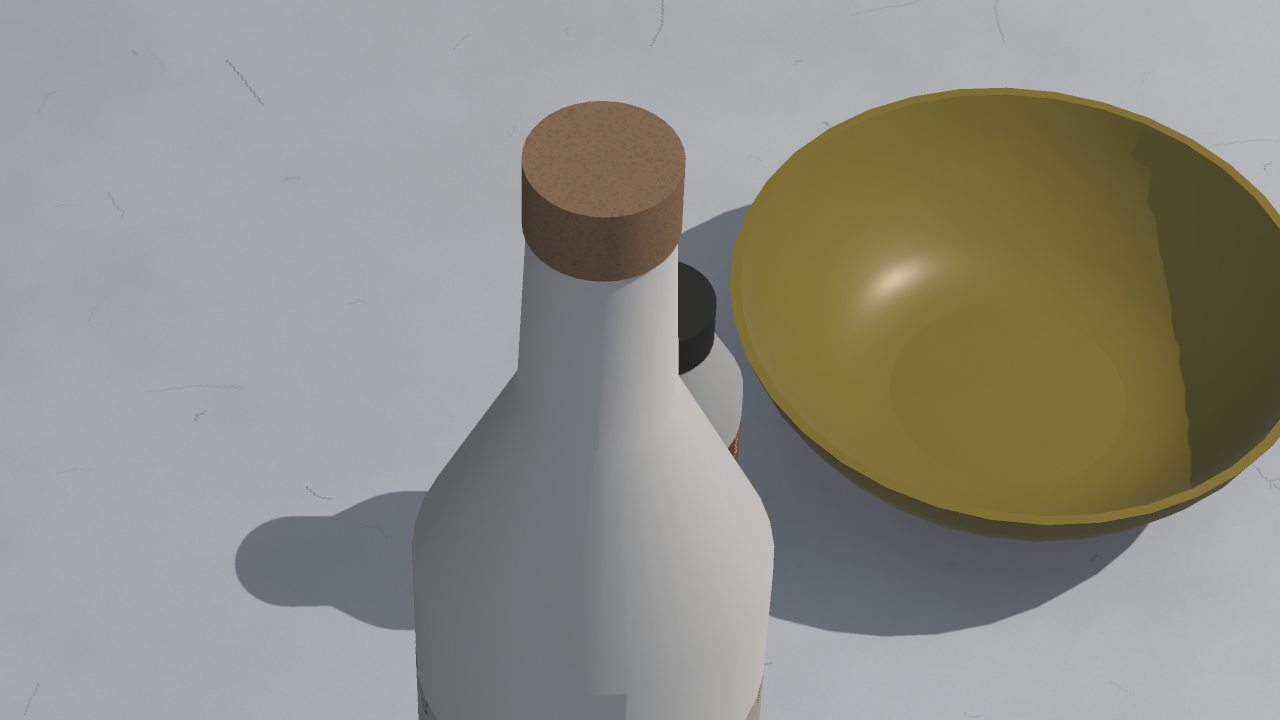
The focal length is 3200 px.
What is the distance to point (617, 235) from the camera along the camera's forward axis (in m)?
0.58

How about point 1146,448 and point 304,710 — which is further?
point 1146,448

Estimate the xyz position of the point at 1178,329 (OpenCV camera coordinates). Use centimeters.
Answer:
(16.0, -0.9, 95.1)

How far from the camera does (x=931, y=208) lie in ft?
3.19

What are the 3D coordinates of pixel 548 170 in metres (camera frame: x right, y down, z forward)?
(-0.017, -0.034, 0.582)

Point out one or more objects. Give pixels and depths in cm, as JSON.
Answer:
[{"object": "bowl", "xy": [1016, 311], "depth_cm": 96.5}]

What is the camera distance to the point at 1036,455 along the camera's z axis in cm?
92.8

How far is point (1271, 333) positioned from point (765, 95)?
0.19m

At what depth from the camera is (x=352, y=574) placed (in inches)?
35.34

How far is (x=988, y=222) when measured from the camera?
97.4 cm

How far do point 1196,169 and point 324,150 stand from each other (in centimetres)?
27.1

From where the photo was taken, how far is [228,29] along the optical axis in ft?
3.42

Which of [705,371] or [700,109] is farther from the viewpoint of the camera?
[700,109]

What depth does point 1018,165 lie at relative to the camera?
972 millimetres

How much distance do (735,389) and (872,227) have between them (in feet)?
0.45

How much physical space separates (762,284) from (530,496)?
1.006 ft

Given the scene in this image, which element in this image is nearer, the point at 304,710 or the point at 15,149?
the point at 304,710

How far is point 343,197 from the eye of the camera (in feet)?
3.26
